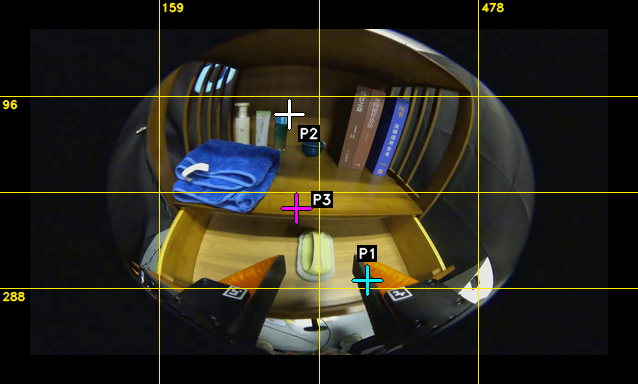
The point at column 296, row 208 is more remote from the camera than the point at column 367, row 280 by 150 mm.
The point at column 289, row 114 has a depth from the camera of 326 mm.
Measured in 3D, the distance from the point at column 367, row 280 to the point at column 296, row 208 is 177 mm.
